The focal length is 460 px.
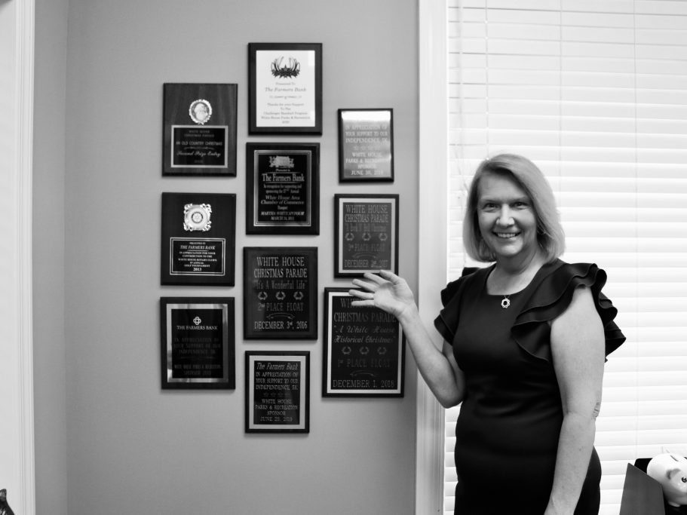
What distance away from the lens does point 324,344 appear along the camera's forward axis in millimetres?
1631

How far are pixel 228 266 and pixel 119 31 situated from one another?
93cm

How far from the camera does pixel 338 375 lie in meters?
1.63

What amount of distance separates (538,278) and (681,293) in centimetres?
85

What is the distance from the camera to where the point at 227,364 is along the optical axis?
5.28ft

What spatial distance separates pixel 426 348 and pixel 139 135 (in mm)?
1241

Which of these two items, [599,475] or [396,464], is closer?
[599,475]

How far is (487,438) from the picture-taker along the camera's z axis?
1291 millimetres

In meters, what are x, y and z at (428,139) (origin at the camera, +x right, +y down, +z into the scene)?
(0.30, -0.42, 1.63)

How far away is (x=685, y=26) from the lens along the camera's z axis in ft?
5.72

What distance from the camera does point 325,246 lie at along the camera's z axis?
1.64 metres

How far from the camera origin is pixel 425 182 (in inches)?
64.2

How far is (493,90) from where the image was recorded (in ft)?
5.49

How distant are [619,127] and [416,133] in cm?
76

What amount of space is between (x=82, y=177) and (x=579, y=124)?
1811 millimetres

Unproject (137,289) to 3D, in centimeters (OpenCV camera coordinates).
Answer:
(-74, 11, 162)

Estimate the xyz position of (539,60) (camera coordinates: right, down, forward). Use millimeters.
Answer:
(716, -720, 1688)

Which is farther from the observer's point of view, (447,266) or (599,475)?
(447,266)

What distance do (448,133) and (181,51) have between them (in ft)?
3.28

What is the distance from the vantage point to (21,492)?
4.36 feet

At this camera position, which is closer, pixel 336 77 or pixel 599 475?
pixel 599 475
